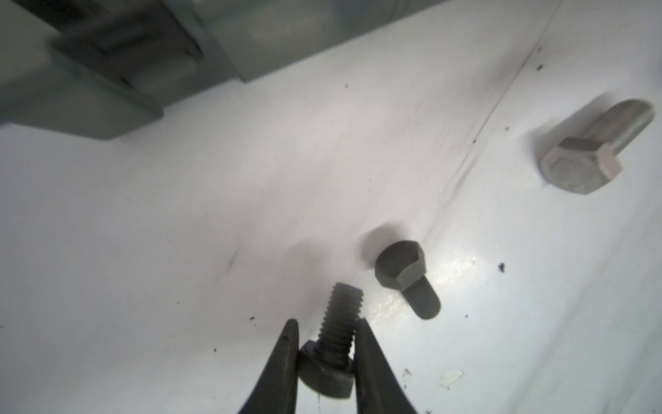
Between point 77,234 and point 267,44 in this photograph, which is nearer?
point 267,44

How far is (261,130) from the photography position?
0.369 ft

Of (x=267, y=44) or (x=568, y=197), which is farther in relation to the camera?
(x=568, y=197)

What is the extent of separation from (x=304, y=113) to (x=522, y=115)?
0.112 metres

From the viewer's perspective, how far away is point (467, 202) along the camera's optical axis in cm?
11.9

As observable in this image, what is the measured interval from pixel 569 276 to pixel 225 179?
0.187 metres

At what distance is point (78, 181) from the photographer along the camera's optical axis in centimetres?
10.9

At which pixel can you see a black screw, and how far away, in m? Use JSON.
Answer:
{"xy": [338, 333], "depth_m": 0.087}

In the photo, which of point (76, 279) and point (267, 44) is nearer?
point (267, 44)

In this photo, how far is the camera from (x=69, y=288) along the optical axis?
111 millimetres

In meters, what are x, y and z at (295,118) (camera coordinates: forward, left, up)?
(0.113, 0.016, 0.037)

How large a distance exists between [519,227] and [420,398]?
3.90 inches

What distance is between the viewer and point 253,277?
115 millimetres

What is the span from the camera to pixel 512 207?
0.121 meters

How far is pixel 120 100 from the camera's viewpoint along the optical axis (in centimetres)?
8.0

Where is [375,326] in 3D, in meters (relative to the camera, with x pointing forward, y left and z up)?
(0.120, -0.025, -0.060)

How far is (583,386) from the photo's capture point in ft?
0.420

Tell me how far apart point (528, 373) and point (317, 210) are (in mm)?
141
